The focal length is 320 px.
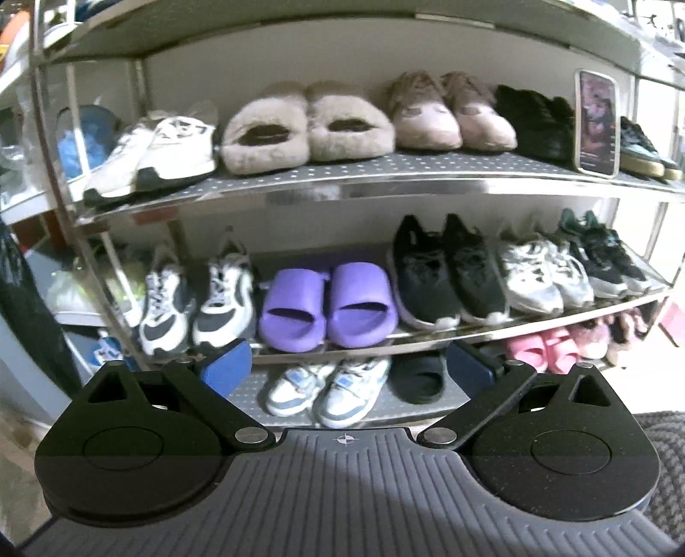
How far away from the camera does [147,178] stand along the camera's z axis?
304 millimetres

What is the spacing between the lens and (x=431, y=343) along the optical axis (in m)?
0.47

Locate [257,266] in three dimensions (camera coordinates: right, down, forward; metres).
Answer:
(-0.202, -0.004, 0.673)

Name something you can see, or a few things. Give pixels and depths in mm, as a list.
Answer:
- metal shoe rack (385, 188): 331 mm

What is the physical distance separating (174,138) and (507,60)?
0.63m

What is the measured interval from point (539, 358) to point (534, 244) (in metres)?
0.33

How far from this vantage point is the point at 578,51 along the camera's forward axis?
44.8 cm

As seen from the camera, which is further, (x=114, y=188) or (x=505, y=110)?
(x=505, y=110)

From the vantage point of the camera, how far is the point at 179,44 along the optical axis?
17.14 inches

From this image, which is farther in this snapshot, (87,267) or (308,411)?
(308,411)

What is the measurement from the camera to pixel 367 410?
0.63m

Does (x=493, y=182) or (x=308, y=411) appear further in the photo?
(x=308, y=411)

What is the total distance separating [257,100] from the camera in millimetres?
364

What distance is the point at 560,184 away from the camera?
336mm

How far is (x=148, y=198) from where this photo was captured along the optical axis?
34.0cm

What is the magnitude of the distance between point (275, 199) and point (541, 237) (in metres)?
0.50

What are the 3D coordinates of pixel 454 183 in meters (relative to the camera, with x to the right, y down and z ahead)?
(0.117, -0.094, 0.333)

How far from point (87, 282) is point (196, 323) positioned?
1.080 ft
